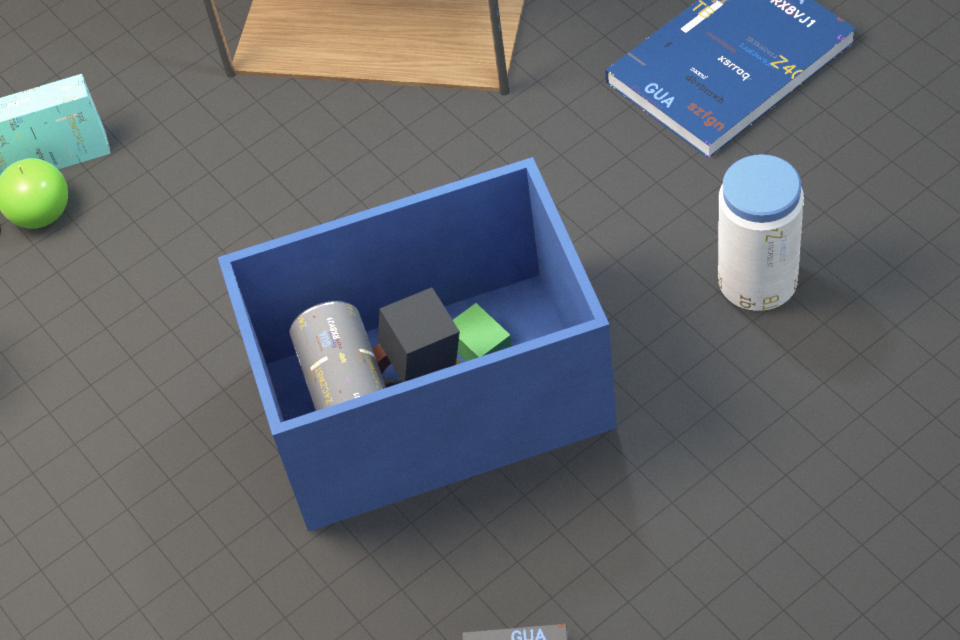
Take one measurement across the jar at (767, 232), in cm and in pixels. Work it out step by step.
Actual size ≈ 7.3 cm
Edge pixels: (719, 232), (800, 233)
Apparent size = √((800 - 719)² + (233 - 232)²) = 81 px
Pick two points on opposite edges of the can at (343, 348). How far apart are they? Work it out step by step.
Actual size ≈ 6.3 cm
Edge pixels: (300, 363), (368, 340)
Apparent size = √((368 - 300)² + (363 - 340)²) = 72 px
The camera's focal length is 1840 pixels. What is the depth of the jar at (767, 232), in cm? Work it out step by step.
Distance from the camera = focal length × actual size / apparent size = 1840 × 7.3 / 81 = 165.8 cm
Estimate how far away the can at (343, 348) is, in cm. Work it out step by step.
Distance from the camera = focal length × actual size / apparent size = 1840 × 6.3 / 72 = 161.0 cm
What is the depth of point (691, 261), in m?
1.81
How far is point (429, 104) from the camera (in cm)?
196.1
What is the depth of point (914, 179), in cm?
184.0
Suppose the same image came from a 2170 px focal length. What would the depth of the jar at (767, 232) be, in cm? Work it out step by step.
Distance from the camera = focal length × actual size / apparent size = 2170 × 7.3 / 81 = 195.6 cm
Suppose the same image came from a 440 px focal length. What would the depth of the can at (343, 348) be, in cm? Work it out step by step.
Distance from the camera = focal length × actual size / apparent size = 440 × 6.3 / 72 = 38.5 cm
